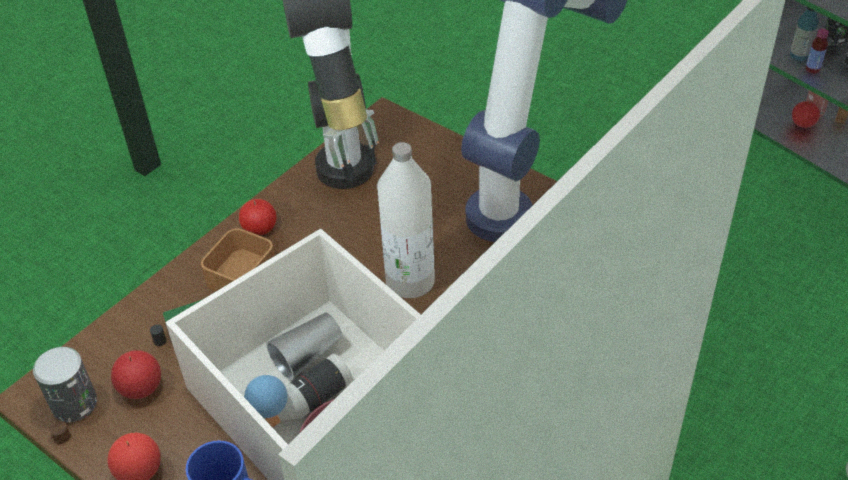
The segment joining the ball at column 266, row 395 and the can at column 65, row 384 has a length of 0.3 meters.
The distance from the camera to the surface at column 71, row 420 comes out to 1.7 meters.
The distance between the lens and the can at column 65, row 384 is 1.7 meters.
Comparing the bin at column 234, row 257 with the ball at column 266, row 395, the nearer to the camera is the ball.
Going straight from the bin at column 234, row 257 to the cup at column 303, row 344 covers 0.3 meters.
The cup at column 303, row 344 is at a depth of 1.7 meters.
